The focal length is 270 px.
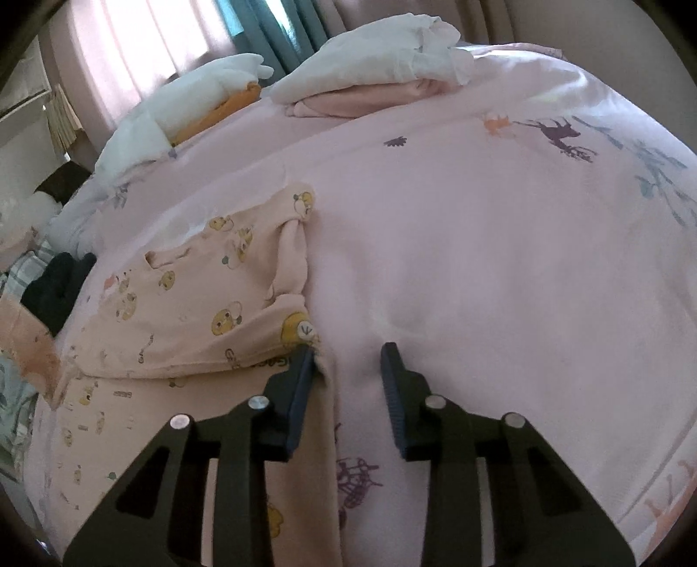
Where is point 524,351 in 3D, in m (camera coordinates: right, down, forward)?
(0.069, 0.026, 0.086)

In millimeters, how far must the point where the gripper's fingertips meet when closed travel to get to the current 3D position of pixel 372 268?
47

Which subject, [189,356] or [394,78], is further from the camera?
[394,78]

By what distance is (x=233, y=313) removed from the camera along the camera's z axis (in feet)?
0.50

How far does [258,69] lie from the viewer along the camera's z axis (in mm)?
528

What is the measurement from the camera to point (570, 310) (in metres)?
0.09

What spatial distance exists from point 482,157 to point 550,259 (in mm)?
119

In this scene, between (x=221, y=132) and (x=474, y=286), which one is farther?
(x=221, y=132)

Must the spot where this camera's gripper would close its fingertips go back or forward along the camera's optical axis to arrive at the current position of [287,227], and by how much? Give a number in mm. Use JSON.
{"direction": "forward", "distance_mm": 28}

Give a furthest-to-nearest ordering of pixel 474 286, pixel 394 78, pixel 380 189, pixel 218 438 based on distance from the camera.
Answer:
pixel 394 78 > pixel 380 189 > pixel 474 286 > pixel 218 438

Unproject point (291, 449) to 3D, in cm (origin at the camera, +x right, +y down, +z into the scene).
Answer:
(-1.7, 4.8, 6.6)

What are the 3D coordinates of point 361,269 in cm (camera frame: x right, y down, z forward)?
(0.7, -0.8, 14.3)

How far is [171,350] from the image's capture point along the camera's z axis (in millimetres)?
146

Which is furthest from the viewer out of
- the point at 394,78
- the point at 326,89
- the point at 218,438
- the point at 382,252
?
the point at 326,89

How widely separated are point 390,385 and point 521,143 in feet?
0.78

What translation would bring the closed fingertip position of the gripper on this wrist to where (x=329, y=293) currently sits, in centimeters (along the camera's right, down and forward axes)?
(-1.1, -3.2, 0.9)

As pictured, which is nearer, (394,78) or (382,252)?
(382,252)

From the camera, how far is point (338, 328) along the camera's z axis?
123 mm

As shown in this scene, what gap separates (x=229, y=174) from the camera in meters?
0.35

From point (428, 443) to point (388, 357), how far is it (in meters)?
0.04

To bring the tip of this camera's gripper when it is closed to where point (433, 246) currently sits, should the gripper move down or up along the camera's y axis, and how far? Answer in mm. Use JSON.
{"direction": "up", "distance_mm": 57}

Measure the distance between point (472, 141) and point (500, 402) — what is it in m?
0.22

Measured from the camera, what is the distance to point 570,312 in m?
0.09

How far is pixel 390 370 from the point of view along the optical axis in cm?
9.6

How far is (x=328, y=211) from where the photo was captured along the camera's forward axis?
19.0 centimetres

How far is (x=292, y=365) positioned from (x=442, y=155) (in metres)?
0.20

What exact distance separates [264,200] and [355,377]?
0.20 meters
